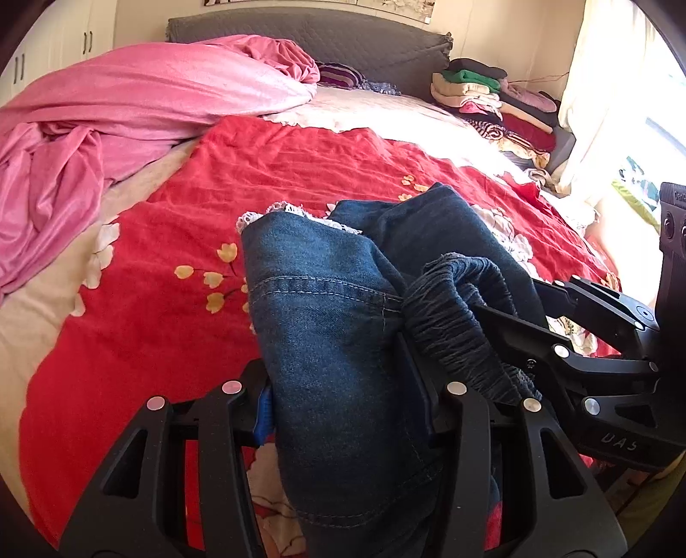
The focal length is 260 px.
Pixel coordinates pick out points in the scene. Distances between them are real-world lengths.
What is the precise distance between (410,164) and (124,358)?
0.498 meters

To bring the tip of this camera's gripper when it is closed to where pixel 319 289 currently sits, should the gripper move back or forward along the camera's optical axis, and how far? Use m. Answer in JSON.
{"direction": "back", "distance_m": 0.029}

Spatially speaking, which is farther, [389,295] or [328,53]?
[328,53]

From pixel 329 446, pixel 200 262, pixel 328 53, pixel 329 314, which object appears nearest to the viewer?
pixel 329 446

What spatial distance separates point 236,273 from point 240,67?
1.849 ft

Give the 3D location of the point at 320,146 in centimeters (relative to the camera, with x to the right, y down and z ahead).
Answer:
(-3.9, -23.3, 44.4)

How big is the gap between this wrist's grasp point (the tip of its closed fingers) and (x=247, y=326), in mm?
87

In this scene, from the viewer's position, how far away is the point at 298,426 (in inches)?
3.02

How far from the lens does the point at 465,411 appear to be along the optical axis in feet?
0.205

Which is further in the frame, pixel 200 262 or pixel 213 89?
pixel 213 89

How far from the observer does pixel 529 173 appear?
1.299 m

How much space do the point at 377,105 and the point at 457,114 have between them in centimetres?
72.0

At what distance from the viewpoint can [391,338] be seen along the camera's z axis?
0.104m

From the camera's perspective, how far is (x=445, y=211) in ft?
0.548

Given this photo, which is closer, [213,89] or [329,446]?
[329,446]

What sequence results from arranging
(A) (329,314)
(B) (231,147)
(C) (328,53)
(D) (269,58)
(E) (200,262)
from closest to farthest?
1. (A) (329,314)
2. (E) (200,262)
3. (B) (231,147)
4. (D) (269,58)
5. (C) (328,53)

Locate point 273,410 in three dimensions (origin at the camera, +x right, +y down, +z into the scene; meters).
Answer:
(-0.024, 0.047, 0.080)

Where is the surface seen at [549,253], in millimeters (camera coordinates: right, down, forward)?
(330, -33, 327)

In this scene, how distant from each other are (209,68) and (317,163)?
354 millimetres

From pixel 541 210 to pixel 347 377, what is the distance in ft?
2.123

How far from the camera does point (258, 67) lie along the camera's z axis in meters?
0.505

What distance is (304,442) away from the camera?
0.245ft

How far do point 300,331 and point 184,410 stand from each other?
0.051 meters

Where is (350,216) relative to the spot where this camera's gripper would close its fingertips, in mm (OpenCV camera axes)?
(6, -76, 54)

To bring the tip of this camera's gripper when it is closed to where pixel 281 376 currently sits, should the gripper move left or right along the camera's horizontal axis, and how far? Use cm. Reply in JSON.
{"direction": "left", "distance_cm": 2.0}

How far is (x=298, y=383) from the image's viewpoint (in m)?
0.082

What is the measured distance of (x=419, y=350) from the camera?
3.90 inches
